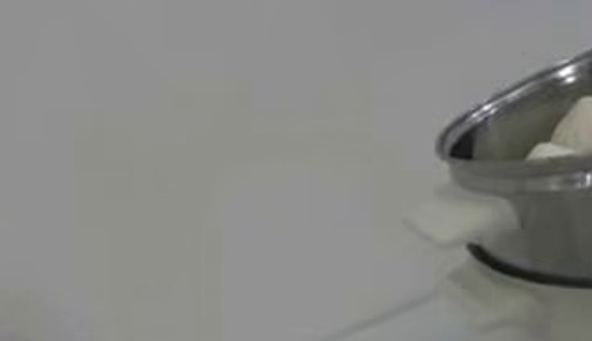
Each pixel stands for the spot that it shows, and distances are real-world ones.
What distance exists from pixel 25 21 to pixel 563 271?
0.547m

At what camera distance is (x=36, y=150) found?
638mm

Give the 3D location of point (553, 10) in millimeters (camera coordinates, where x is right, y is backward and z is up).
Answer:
(261, -654, 161)

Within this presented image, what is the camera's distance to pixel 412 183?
2.224ft

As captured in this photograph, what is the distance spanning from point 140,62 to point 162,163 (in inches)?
4.19

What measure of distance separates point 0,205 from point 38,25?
196mm

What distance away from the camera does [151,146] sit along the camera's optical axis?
648 millimetres

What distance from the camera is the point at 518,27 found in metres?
0.658

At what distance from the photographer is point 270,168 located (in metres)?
0.662

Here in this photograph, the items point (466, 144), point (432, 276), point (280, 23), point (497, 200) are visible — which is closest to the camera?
point (497, 200)

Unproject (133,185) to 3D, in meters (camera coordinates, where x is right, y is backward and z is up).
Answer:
(-0.177, -0.652, -0.017)

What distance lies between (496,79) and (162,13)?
1.163ft

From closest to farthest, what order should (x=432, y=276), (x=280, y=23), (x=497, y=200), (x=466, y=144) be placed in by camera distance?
(x=497, y=200), (x=466, y=144), (x=280, y=23), (x=432, y=276)

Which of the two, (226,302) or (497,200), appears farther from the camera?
(226,302)

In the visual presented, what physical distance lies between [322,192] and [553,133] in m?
0.251

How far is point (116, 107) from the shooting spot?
2.097ft

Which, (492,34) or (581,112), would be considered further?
(492,34)

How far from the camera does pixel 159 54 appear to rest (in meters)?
0.635

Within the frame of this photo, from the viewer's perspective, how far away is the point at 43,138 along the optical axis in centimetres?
63.7

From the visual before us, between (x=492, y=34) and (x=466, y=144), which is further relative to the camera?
(x=492, y=34)

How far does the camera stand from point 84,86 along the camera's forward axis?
0.633 meters

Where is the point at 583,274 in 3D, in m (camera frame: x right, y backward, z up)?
(0.154, -0.335, -0.057)

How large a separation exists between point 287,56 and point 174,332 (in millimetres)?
328
